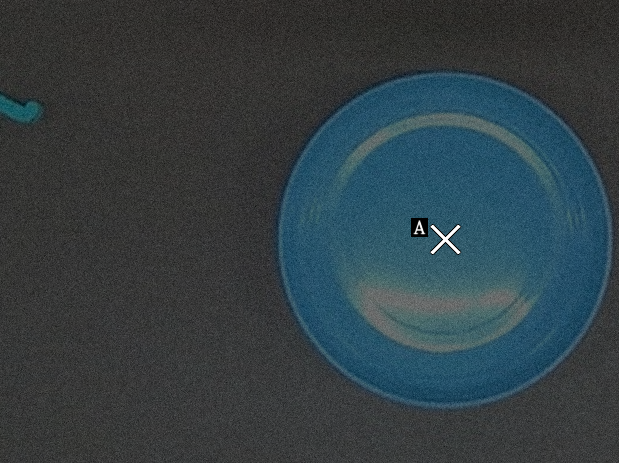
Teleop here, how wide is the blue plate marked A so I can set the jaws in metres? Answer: 0.199 m
